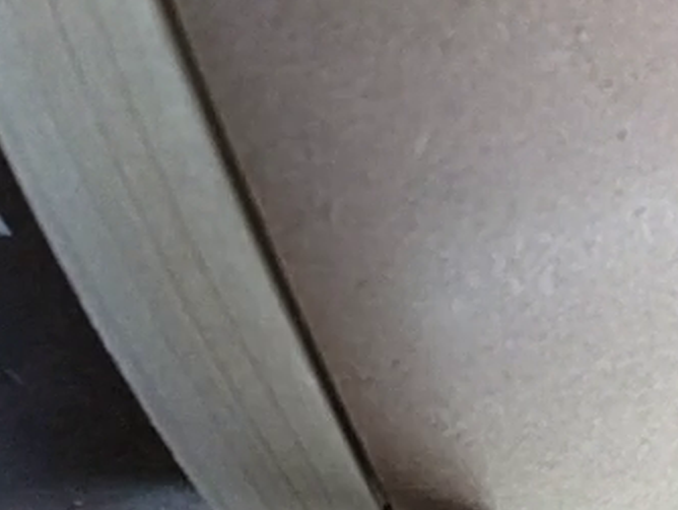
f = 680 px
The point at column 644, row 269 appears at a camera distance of 9.1 cm.
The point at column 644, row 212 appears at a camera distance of 8.7 cm.
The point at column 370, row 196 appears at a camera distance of 7.9 cm.
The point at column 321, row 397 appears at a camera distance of 7.5 cm.
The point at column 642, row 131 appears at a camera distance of 8.2 cm.
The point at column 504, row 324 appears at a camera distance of 8.9 cm.
